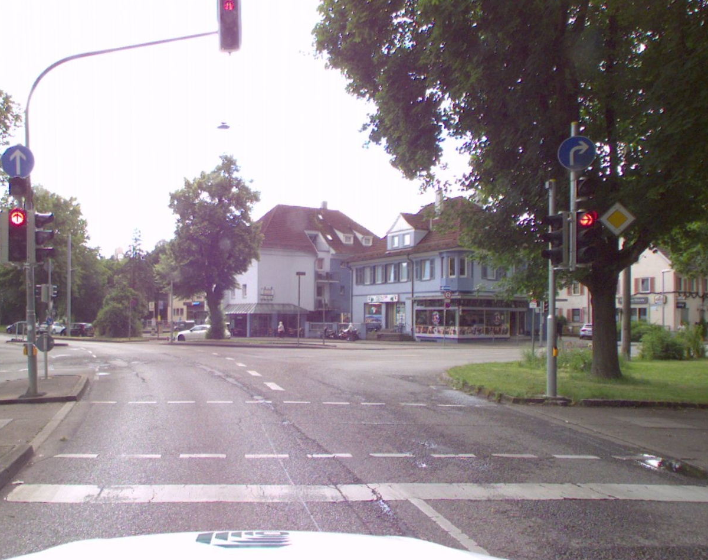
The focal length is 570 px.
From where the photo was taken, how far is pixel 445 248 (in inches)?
1820

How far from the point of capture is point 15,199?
8.90 metres

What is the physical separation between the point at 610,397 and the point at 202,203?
2575 centimetres

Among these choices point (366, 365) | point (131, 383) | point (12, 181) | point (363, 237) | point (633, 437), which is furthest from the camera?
point (363, 237)

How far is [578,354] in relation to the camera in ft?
66.9

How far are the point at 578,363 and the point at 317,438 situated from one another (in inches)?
603

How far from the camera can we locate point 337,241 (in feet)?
207

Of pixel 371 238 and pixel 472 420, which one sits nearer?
pixel 472 420

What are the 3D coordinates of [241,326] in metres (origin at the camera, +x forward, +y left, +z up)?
(62.01, 12.74, -5.10)

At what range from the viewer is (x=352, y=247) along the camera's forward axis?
63636 mm

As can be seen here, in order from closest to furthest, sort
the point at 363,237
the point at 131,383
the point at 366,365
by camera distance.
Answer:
the point at 131,383, the point at 366,365, the point at 363,237

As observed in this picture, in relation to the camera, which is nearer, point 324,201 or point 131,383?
point 131,383

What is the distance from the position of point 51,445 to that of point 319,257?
5492 cm

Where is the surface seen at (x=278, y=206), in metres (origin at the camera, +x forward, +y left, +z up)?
(63.44, 8.80, 8.00)

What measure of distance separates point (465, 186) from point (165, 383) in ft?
34.0

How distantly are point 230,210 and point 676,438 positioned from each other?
103 feet

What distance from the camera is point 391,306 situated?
52069 mm

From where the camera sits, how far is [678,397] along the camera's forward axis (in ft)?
40.4

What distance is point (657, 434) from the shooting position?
848cm

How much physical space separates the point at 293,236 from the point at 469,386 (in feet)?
158

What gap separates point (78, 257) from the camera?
6654 cm

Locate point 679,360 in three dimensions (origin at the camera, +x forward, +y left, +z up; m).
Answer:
(27.84, -13.41, -3.47)

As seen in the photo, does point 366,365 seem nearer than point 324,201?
Yes
